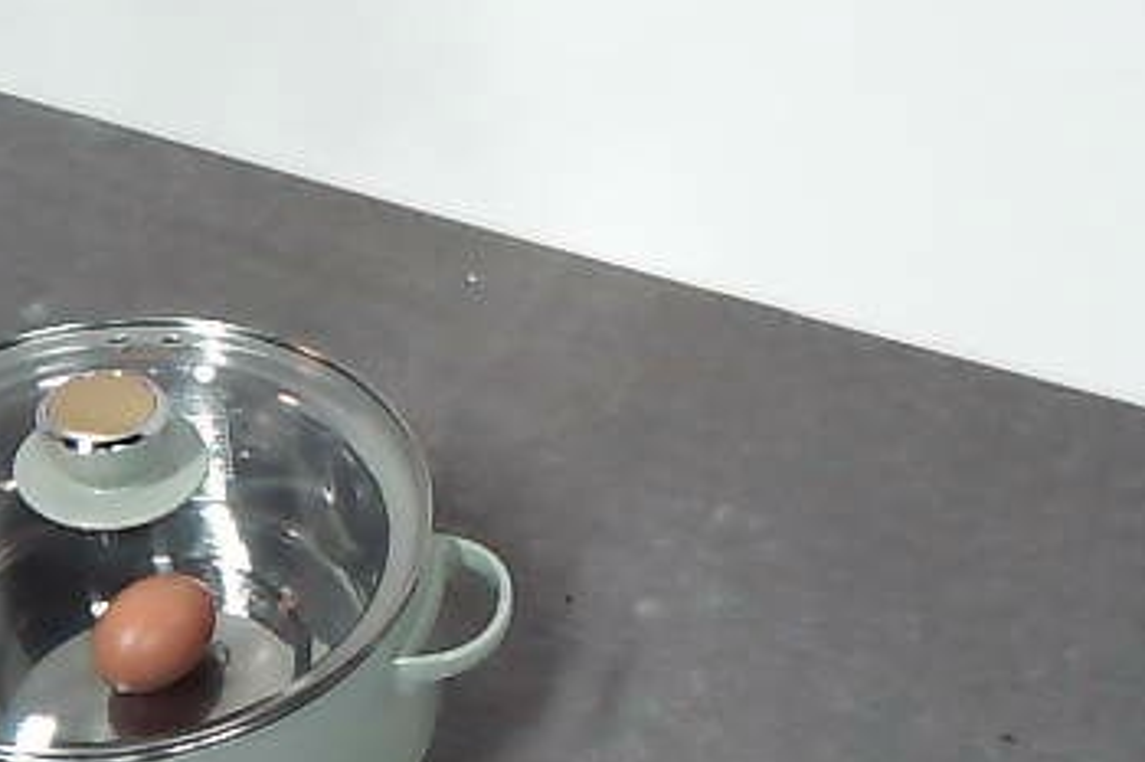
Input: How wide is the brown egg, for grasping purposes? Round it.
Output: 2 inches.
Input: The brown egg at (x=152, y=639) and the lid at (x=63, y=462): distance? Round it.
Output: 4 inches.
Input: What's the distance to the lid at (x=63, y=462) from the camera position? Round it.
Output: 20 inches.
